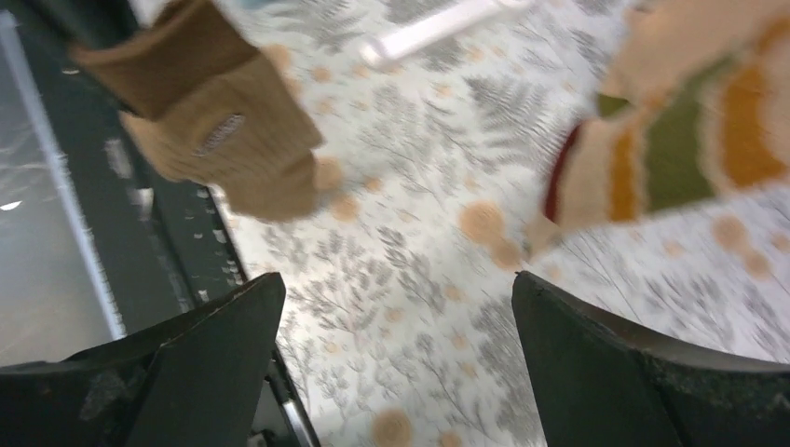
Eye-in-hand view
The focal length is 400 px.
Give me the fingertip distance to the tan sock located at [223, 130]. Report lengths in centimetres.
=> ~8.6cm
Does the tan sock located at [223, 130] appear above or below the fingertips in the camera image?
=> above
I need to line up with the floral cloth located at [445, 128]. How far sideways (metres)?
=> 0.051m to the right
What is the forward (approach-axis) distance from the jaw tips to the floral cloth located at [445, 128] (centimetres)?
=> ~28.1cm
